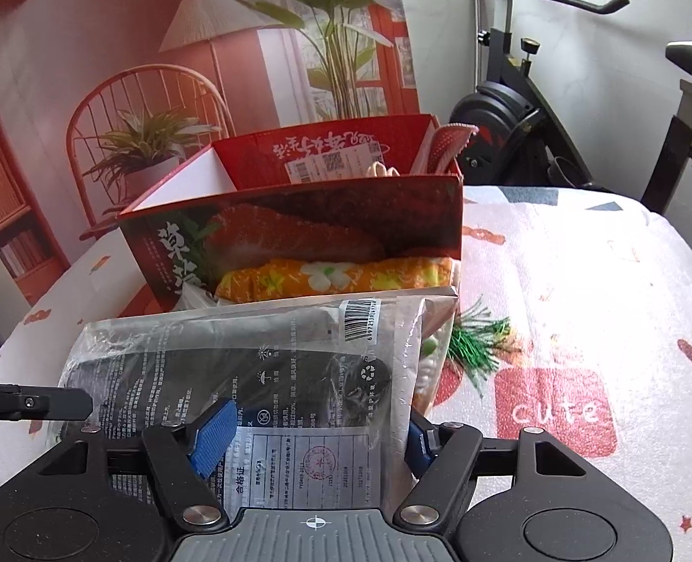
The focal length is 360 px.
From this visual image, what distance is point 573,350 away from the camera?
0.869 ft

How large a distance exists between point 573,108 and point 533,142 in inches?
12.52

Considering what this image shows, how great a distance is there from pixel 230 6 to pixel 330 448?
90.7cm

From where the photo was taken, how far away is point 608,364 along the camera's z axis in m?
0.245

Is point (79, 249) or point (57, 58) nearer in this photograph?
point (57, 58)

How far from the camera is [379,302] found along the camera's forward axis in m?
0.150

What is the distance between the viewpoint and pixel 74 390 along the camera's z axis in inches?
6.24

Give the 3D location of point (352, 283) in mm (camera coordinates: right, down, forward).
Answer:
(5, 1, 255)

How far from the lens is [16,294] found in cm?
77.8

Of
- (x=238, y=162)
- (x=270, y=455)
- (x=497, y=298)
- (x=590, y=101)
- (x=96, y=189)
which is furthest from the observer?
(x=590, y=101)

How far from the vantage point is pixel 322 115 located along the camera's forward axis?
0.872 m

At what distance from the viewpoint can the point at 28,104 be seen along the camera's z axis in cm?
55.5

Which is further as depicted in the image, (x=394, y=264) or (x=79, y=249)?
(x=79, y=249)

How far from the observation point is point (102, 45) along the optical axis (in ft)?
1.886

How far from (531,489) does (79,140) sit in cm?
98.3

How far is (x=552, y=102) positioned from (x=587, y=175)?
1.530 feet

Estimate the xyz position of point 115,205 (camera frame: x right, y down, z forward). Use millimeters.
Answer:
(-576, -208, 796)

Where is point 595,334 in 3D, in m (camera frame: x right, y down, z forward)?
(0.225, 0.040, 0.273)

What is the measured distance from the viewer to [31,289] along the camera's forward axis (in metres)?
0.773

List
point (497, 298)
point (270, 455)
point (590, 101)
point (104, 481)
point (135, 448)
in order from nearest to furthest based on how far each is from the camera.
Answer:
point (104, 481), point (135, 448), point (270, 455), point (497, 298), point (590, 101)

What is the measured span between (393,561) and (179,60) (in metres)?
0.924

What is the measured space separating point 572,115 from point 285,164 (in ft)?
3.495

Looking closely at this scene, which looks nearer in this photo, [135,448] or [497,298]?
[135,448]
